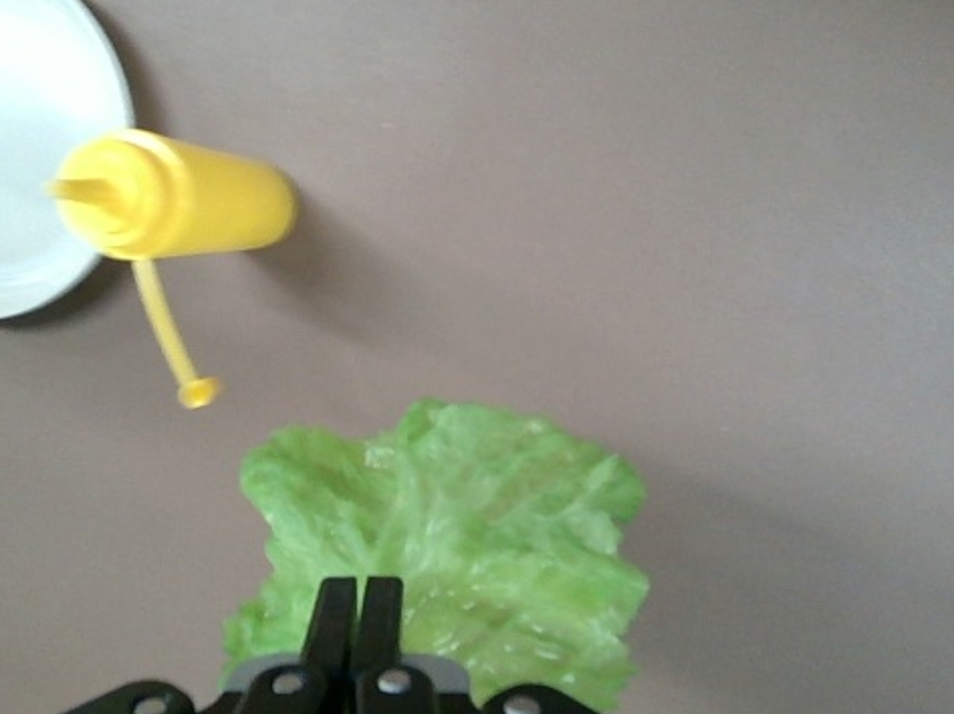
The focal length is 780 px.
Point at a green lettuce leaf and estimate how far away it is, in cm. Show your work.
Pixel: (489, 509)
Opposite edges: (270, 528), (640, 572)
Span in the image = √((640 - 270)² + (572 - 528)²) = 373 px
True span ≈ 8.0 cm
Depth = focal length · true span / span in the image = 780 · 8.0 / 373 = 16.7 cm
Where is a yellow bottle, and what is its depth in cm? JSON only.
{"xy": [144, 196], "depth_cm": 27.2}
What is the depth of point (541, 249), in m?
0.399
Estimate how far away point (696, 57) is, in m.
0.374
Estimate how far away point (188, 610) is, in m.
0.468
